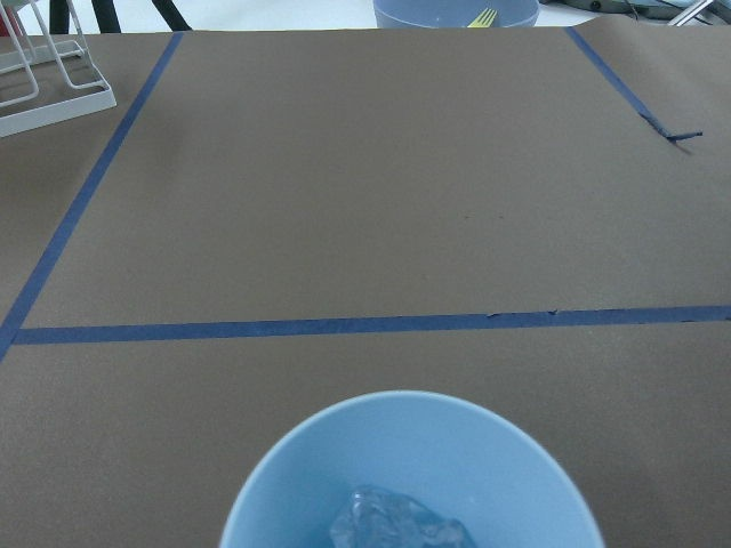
**Question:** Estimate, in the real 3D scene, the distance from the cup at x=342, y=457 to the spot at x=470, y=143. [cm] Digits only.
**Answer:** 27.0

**Question:** Estimate, in the real 3D scene, the distance from the spot at x=104, y=191 to the spot at x=237, y=491. [cm] Digits only.
**Answer:** 22.7

**Question:** Estimate, in the real 3D scene, the distance from the spot at x=131, y=482 to the spot at x=382, y=276. [cm] Digits only.
**Answer:** 15.0

**Question:** Estimate, in the real 3D scene, the distance from the spot at x=603, y=21 to the spot at x=491, y=295. [cm] Digits only.
**Answer:** 42.6

**Question:** Who is nearer to the camera, the spot at x=237, y=491 or the spot at x=603, y=21?
**Answer:** spot at x=237, y=491

**Question:** The spot at x=104, y=191: how much farther than the spot at x=131, y=482, in cm? Digits only.
**Answer:** 13.6

**Question:** For this image, determine the depth of the spot at x=382, y=276. [cm] Digits only.
**Answer:** 28.4

